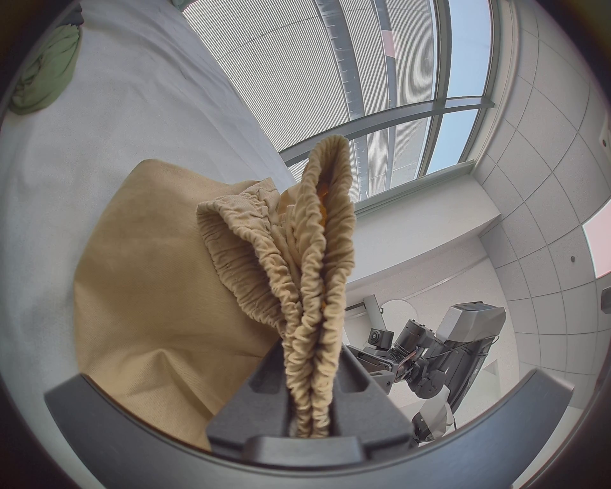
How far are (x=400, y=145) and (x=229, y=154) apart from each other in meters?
1.736

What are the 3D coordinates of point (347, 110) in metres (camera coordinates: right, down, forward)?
(0.343, -1.083, 1.081)

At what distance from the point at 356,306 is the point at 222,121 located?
2.458 m

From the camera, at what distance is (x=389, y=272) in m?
1.992

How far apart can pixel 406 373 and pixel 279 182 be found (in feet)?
2.787

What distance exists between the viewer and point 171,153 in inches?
7.19

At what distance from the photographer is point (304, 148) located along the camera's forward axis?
1256 millimetres

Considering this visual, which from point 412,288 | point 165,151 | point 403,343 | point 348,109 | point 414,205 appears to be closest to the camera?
point 165,151

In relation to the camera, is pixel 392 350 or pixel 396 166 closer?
pixel 392 350

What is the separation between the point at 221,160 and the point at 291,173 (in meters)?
1.100

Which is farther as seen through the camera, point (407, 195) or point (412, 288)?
point (412, 288)

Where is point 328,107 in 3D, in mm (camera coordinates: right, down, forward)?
(174, -1048, 1031)

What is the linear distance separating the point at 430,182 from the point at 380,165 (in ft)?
2.800

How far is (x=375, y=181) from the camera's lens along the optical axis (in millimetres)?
1773

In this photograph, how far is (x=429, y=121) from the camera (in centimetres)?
119.8

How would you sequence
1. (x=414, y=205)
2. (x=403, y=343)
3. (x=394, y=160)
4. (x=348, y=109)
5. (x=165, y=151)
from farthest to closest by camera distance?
(x=414, y=205), (x=394, y=160), (x=348, y=109), (x=403, y=343), (x=165, y=151)

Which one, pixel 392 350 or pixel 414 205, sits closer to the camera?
pixel 392 350

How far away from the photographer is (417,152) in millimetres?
1536

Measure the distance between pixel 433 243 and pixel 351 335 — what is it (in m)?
1.740

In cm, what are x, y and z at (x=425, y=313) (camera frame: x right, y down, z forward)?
(182.2, 104.5, 205.1)

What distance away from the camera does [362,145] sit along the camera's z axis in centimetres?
130.6

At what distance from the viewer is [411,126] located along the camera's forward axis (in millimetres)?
1207

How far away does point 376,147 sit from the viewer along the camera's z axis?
1.354 meters
